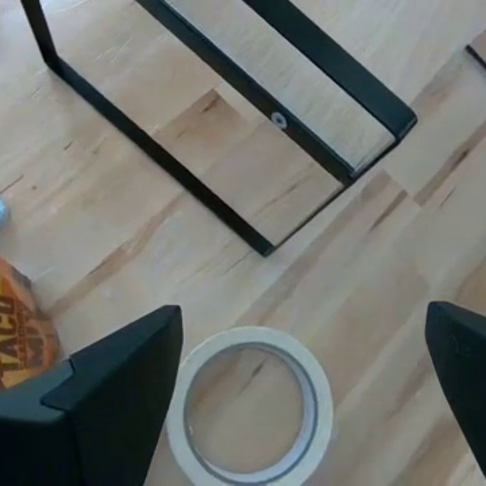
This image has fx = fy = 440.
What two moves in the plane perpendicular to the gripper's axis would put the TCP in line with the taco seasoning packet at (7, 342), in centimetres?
11.8 centimetres to the left and 4.7 centimetres down

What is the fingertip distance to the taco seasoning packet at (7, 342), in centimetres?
14.3 centimetres

